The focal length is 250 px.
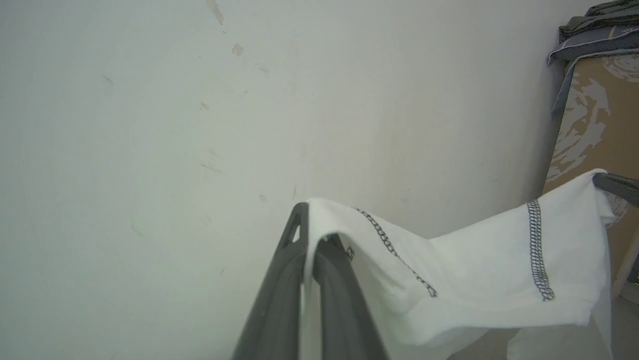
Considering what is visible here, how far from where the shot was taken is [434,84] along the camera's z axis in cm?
52.5

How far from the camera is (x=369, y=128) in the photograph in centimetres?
48.3

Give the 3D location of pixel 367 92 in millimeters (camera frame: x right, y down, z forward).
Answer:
(93, -153, 464)

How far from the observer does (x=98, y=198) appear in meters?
0.338

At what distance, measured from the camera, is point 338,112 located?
0.449 meters

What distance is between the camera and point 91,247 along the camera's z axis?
34.8 cm

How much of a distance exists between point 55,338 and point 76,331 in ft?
0.108

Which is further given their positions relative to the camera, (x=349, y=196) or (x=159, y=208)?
(x=349, y=196)

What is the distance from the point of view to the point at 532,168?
0.772 metres

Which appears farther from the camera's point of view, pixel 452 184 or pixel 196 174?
pixel 452 184

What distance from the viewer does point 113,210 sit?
34.9 cm

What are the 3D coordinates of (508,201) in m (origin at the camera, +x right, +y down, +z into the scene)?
(0.597, 0.089, 0.754)

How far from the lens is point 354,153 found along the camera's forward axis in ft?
1.579

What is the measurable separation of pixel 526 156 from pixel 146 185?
98.3cm

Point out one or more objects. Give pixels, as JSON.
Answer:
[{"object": "garment", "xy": [474, 279]}, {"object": "brown box", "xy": [584, 125]}]

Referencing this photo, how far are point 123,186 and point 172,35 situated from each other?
0.226m

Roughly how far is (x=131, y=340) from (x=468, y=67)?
2.875 feet
